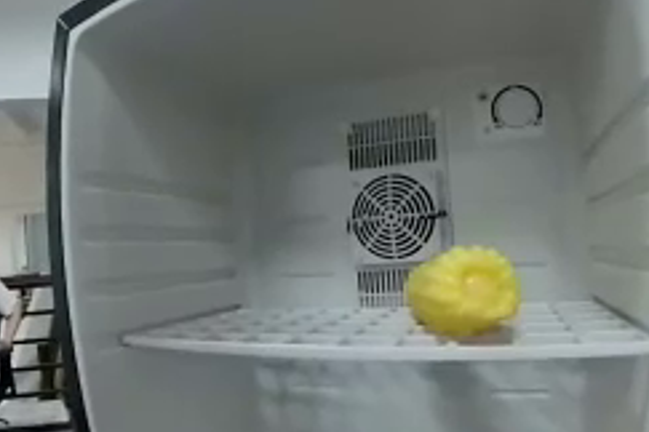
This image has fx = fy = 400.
nearer of the round fan grille at (396, 214) and the fridge at (575, 54) = fridge
grip width for the round fan grille at (396, 214) (centimetres) = 8.1
